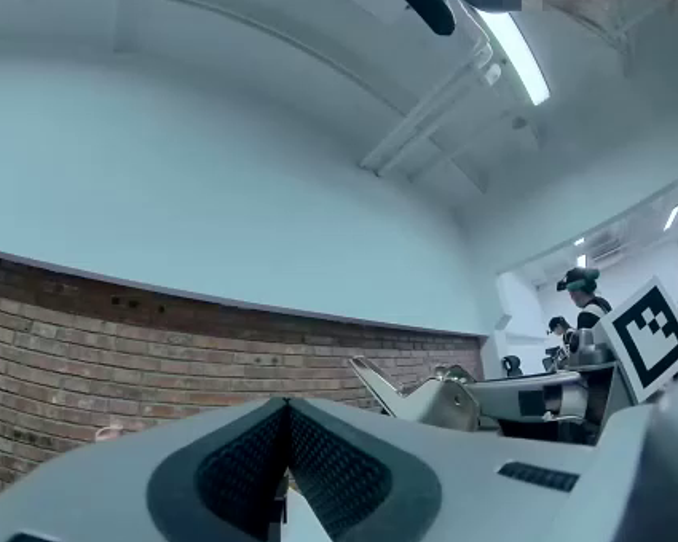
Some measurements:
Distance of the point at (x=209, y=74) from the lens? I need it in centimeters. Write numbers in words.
One hundred thirty-nine centimetres.

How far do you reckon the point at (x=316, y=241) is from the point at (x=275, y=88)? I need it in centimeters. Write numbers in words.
One hundred forty-one centimetres.

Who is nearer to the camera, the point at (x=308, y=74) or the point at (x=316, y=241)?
The point at (x=316, y=241).

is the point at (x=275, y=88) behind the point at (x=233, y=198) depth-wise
Yes.

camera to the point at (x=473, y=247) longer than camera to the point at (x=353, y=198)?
Yes.

